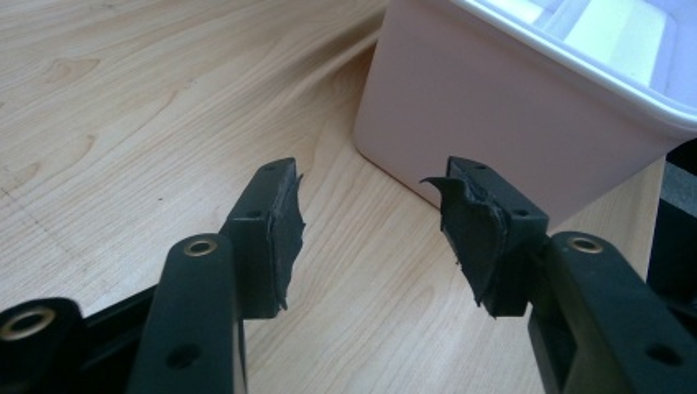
In terms of depth, which comes first from the camera: the pink box wall at pixel (492,122) or the light wooden table at pixel (122,122)?

pink box wall

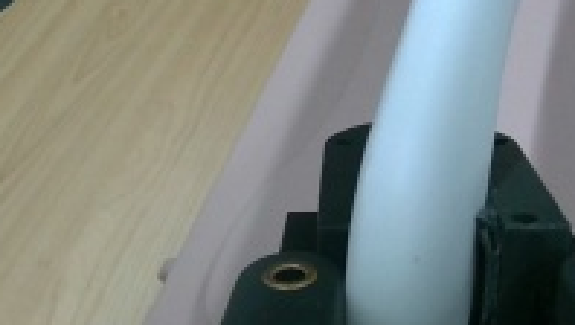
In terms of depth, which comes first from the camera: pixel (364,21) or pixel (21,111)?

pixel (364,21)

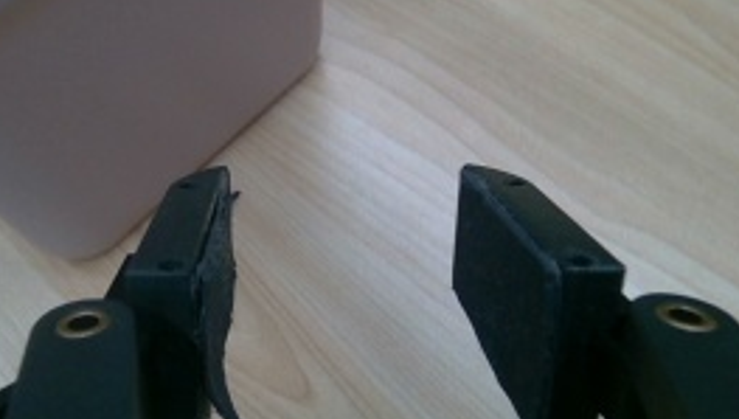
In terms of depth, which comes first from the camera: pixel (611,46) or the box at pixel (108,88)?

box at pixel (108,88)

